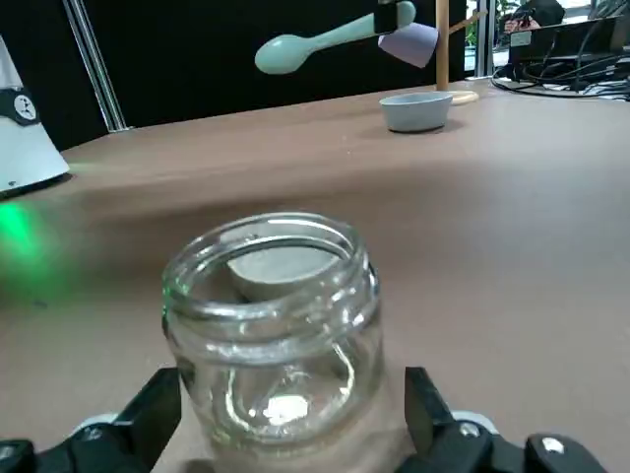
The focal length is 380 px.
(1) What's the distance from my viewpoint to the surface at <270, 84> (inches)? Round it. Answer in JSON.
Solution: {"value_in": 45}
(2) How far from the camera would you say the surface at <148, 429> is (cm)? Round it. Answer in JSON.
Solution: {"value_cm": 11}
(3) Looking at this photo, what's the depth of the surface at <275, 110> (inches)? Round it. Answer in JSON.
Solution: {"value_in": 44}
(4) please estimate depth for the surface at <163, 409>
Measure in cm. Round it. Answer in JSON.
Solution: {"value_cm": 12}
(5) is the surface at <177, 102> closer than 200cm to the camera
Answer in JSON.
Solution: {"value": true}
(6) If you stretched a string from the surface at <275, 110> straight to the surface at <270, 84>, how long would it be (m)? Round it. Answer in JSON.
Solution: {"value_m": 0.09}
